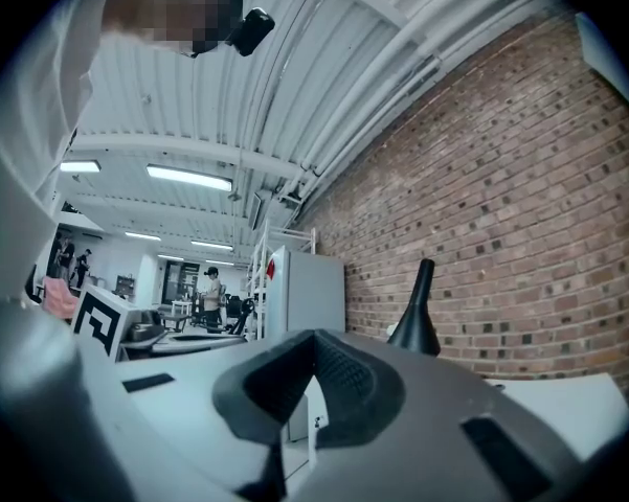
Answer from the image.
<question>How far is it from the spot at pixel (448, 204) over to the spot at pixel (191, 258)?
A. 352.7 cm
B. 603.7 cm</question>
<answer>B</answer>
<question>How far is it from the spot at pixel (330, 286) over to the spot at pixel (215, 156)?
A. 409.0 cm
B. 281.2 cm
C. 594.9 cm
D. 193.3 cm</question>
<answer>D</answer>
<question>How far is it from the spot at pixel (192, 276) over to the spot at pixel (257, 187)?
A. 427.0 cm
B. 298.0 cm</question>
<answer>A</answer>
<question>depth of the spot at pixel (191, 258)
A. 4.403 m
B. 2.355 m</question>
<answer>A</answer>
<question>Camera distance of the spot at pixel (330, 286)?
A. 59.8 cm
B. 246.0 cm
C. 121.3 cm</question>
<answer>C</answer>
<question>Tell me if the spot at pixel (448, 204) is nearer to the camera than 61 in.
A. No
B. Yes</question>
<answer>B</answer>
